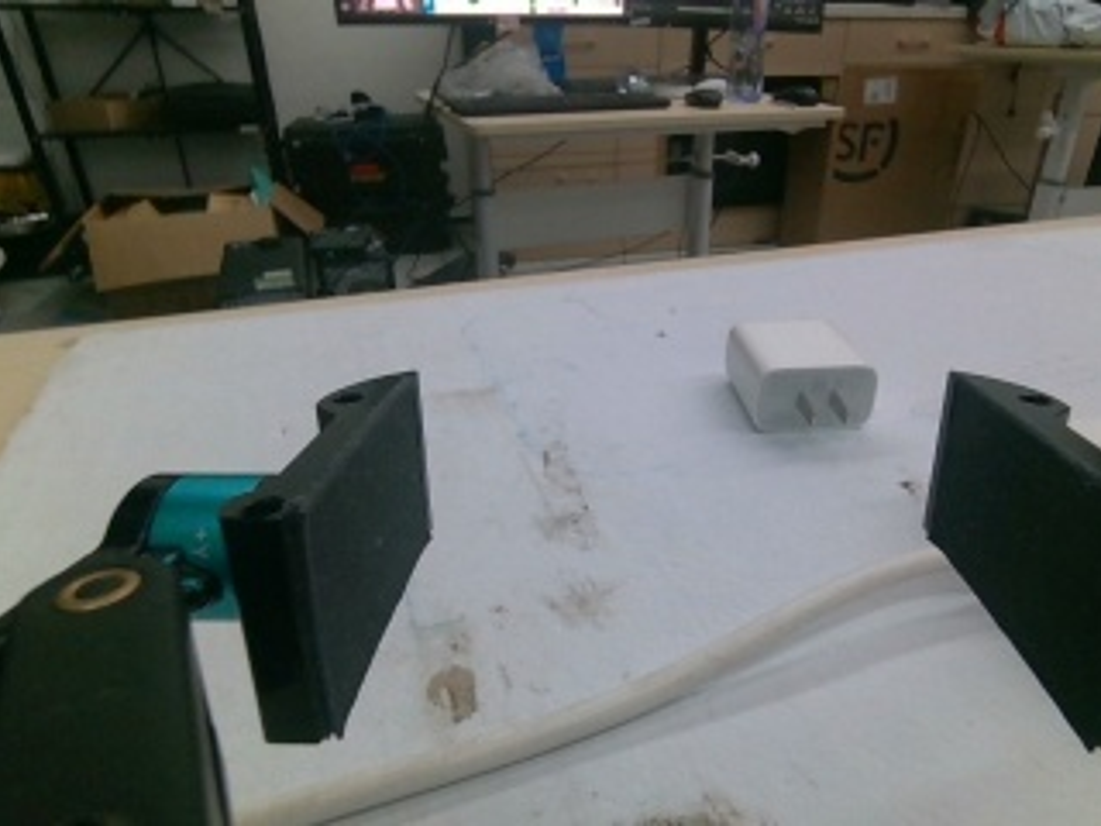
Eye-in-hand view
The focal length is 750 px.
Of the charger and the cardboard box @ [872, 166], nearest the camera position is the charger.
